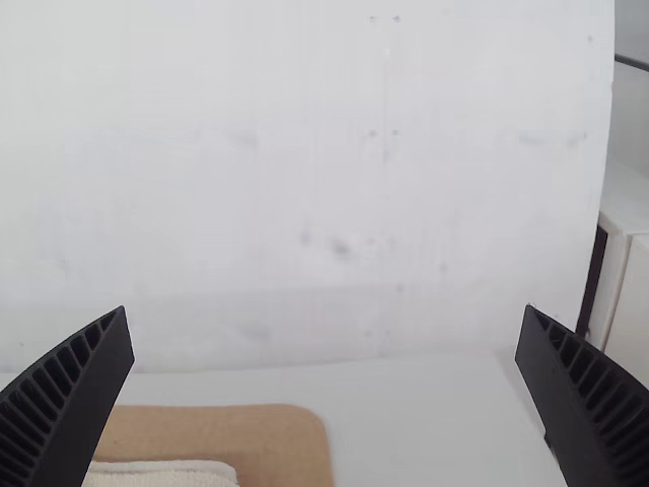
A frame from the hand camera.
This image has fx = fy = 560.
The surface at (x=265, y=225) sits 726 mm from the camera.
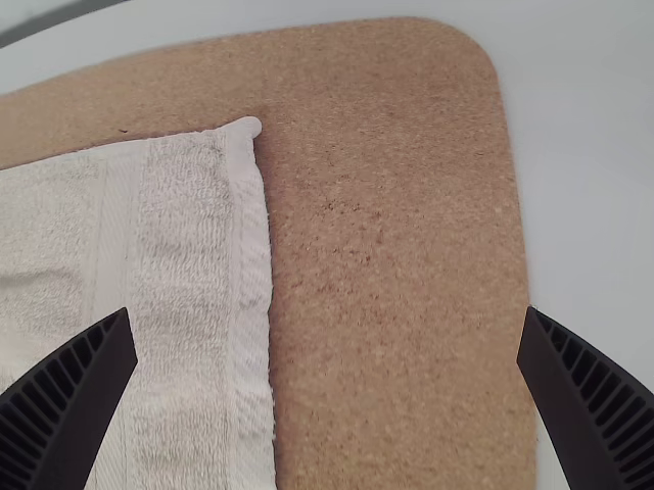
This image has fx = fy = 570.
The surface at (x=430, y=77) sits 250 mm from the camera.
